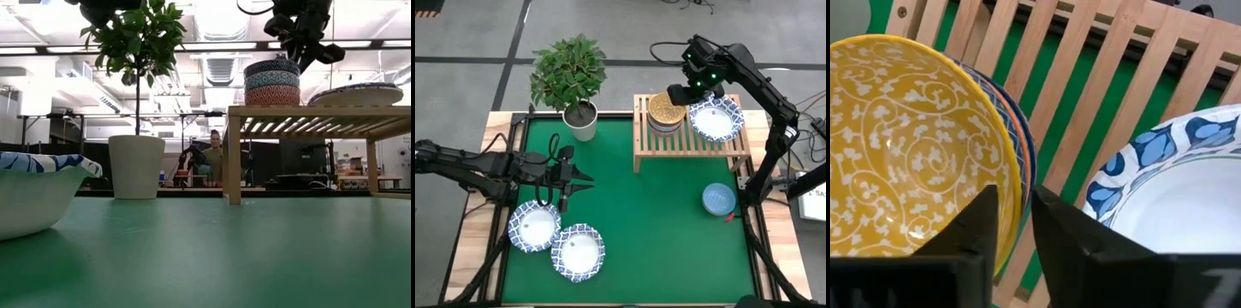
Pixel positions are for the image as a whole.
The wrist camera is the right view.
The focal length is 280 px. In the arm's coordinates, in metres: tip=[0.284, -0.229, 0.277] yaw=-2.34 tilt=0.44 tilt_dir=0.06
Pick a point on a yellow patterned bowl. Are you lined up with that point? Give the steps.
Yellow patterned bowl: pixel (892, 154)
Where the gripper would land: (1021, 202)
Gap right in the picture: about -0.086 m
Gap up in the picture: about 0.016 m
Picture right, in the arm's axes = (cos(yaw), sin(yaw)) = (cos(-2.34), sin(-2.34)) = (-0.696, -0.718)
Picture up, in the arm's axes = (-sin(yaw), cos(yaw)) = (0.718, -0.696)
Move = gap right * picture right + gap up * picture up = -0.086 * (-0.696, -0.718) + 0.016 * (0.718, -0.696) = (0.071, 0.051) m
Goal = tip + move = (0.284, -0.229) + (0.071, 0.051) = (0.355, -0.178) m
Length of the move = sqrt(0.071^2 + 0.051^2) = 0.087 m
Lined up (within 0.02 m)? 0.087 >= 0.02, so no
